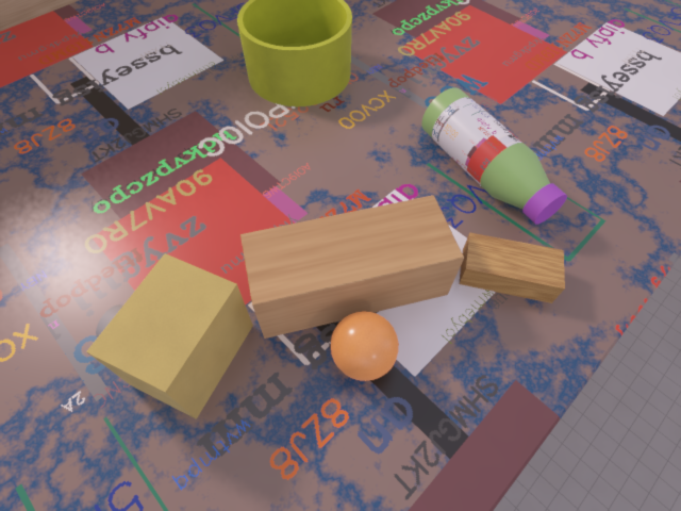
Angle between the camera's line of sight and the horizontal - 57°
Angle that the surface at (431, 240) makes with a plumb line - 90°
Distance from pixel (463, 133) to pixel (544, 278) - 13.3 cm
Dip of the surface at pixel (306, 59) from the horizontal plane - 90°
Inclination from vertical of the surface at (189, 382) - 0°
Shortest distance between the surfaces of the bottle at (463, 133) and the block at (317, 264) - 6.4 cm
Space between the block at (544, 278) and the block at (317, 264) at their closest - 1.1 cm
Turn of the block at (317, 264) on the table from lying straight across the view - 15°
